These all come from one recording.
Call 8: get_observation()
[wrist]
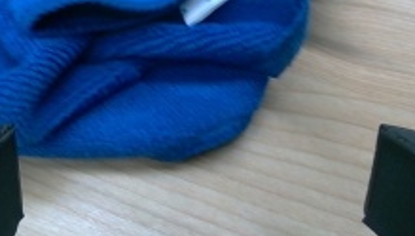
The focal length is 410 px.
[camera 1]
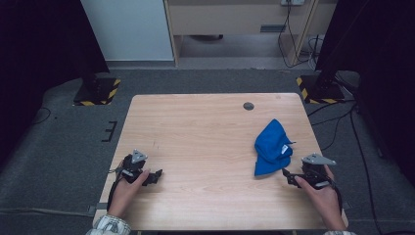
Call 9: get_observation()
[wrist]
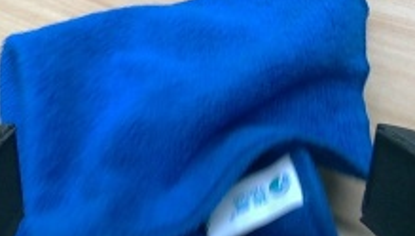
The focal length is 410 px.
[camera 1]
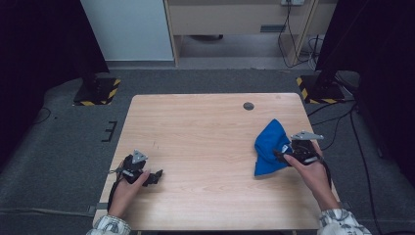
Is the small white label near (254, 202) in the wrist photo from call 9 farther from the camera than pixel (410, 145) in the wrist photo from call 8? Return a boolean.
true
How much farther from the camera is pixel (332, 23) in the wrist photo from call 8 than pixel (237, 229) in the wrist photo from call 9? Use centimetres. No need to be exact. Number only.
5
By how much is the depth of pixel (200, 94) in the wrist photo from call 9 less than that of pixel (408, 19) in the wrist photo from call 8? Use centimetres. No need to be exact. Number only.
5
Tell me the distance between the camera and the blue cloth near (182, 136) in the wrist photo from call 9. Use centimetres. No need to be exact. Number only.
14
